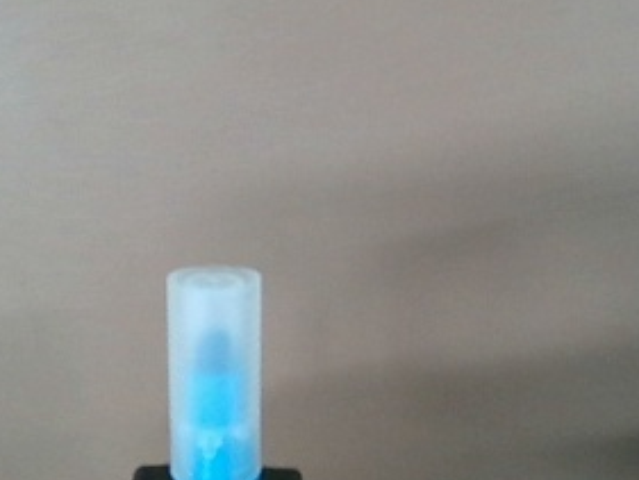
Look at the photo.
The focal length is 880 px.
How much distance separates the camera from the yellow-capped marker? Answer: Not visible
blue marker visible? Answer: Yep
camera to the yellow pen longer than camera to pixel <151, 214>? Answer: Can't see any yellow pen
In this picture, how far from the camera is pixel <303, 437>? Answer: Around 26.3 centimetres
